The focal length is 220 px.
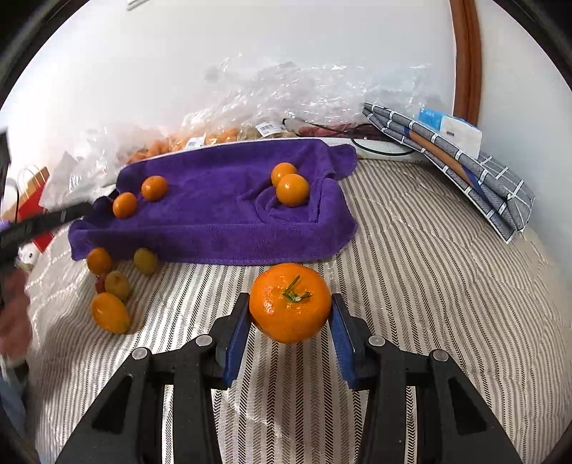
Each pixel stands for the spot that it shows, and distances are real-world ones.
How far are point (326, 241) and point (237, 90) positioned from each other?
42.6 centimetres

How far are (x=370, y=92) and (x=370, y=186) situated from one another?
0.24m

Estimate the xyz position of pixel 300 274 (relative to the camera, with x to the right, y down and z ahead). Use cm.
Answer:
(0.5, 1.5, 10.6)

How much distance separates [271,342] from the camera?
5.22 inches

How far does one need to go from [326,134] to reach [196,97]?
12.84 inches

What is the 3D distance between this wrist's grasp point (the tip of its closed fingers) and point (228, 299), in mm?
56

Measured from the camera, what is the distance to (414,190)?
256 mm

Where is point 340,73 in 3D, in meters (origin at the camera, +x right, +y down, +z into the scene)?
(0.098, -0.330, 0.327)

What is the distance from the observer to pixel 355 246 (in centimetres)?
18.8

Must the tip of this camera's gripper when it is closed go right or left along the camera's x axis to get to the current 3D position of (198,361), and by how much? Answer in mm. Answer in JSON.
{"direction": "left", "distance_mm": 32}

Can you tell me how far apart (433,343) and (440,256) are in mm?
88

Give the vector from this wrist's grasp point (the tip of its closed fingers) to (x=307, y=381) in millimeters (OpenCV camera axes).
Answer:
(10, 45, -18)

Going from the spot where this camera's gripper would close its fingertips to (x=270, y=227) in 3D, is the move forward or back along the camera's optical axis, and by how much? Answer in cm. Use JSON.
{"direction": "forward", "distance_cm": 3.0}

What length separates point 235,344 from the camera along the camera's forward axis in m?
0.08

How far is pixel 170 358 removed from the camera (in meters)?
0.07

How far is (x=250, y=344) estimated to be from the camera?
0.13 m

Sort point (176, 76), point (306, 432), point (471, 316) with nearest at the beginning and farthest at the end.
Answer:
point (306, 432)
point (471, 316)
point (176, 76)

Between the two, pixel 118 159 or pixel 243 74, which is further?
pixel 243 74

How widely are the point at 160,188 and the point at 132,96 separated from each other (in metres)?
0.41

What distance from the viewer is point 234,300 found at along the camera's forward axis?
0.16m

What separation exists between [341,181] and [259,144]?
0.14 metres

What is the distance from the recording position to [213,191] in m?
0.27

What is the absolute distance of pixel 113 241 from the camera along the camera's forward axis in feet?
0.60

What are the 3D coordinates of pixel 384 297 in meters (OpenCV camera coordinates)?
(0.070, 0.040, 0.149)

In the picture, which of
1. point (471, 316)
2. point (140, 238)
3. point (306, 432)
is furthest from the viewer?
point (140, 238)

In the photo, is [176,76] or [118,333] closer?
[118,333]
